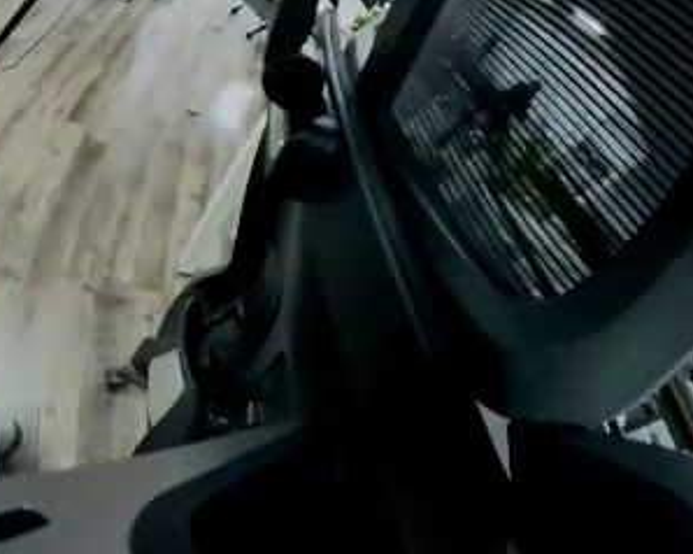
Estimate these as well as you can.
Taking depth into account, point column 212, row 15 and point column 143, row 196 are 1.9 m apart.
Of point column 212, row 15 and point column 117, row 31, the lower depth value goes to point column 117, row 31.
From the viewpoint of this photo, point column 143, row 196 is 1.2 m away.
The estimated depth of point column 252, row 36 from the camera is 2.3 m.
In this image, the depth of point column 236, row 10 is roughly 2.4 m.
Between point column 166, row 254 and point column 233, row 124, the more distant from the lens is point column 233, row 124.
